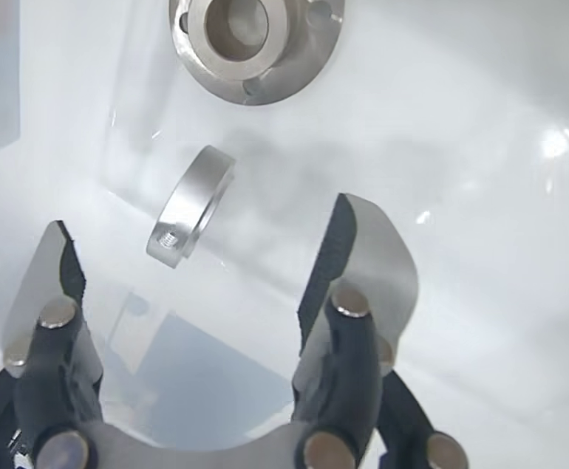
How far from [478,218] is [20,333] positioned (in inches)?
6.40

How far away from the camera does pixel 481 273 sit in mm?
173

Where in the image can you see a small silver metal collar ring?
(191,216)

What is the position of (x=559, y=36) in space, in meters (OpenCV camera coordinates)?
(0.084, -0.060, 0.112)

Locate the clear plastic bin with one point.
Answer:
(489, 254)

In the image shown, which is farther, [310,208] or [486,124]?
[310,208]

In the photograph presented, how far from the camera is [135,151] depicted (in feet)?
0.549

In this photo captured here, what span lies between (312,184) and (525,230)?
0.278 feet

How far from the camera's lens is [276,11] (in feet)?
0.363

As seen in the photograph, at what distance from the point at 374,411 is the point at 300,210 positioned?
10.9cm

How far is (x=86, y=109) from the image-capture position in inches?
6.15

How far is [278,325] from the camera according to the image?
22.3 cm

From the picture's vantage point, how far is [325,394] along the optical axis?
73 mm

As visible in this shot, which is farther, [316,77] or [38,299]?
[316,77]

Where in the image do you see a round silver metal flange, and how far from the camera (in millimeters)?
(257,26), 121 millimeters

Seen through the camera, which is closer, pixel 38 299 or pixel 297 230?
pixel 38 299

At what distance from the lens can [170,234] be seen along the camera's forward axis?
5.16 inches

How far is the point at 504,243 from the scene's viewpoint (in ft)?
0.530

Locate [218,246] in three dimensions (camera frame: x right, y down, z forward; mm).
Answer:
(-37, 8, 197)

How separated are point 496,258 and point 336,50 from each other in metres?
0.110
